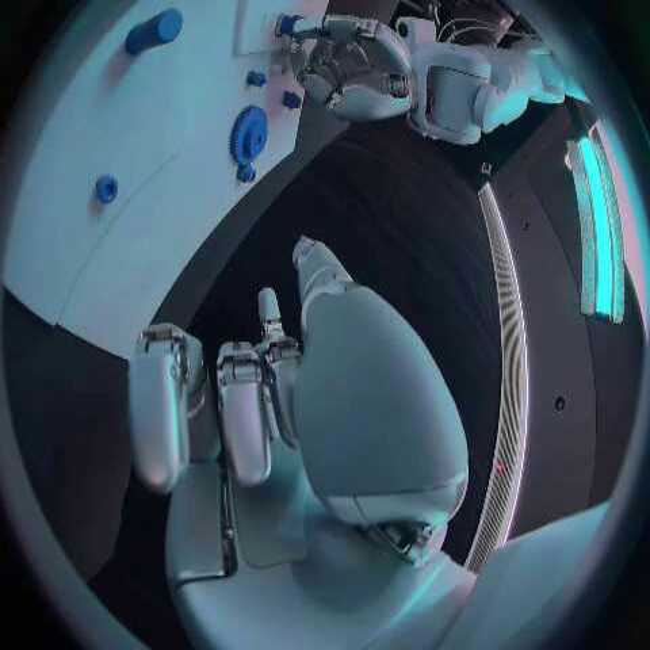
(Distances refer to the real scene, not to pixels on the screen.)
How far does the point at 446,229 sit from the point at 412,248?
0.458 m

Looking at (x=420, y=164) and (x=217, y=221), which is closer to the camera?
(x=217, y=221)

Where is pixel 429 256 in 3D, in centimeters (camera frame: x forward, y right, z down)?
(89.9, 62.8, -30.7)

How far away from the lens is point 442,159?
1.382 meters

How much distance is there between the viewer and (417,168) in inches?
45.01

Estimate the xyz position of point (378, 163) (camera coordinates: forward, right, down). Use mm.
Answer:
(998, 395, -852)

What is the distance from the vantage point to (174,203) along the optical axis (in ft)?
0.450

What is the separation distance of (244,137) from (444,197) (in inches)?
64.06

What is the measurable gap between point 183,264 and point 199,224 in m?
0.046

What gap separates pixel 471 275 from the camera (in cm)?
99.7

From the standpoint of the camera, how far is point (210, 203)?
190 mm

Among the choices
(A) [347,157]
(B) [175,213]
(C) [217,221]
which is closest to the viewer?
(B) [175,213]

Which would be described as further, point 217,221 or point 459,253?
point 459,253

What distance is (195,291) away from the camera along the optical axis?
0.263 m

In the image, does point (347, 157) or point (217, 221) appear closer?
point (217, 221)

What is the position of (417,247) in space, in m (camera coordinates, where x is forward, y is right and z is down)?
(0.885, 0.542, -0.339)

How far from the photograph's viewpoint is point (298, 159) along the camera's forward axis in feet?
1.221

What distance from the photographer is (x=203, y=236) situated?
0.684 ft

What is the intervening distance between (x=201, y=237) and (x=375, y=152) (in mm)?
1321

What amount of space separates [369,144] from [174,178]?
1398 millimetres

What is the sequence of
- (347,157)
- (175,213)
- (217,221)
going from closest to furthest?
(175,213) < (217,221) < (347,157)

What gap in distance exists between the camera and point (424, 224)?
0.957 metres

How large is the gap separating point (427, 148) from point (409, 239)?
4.341ft
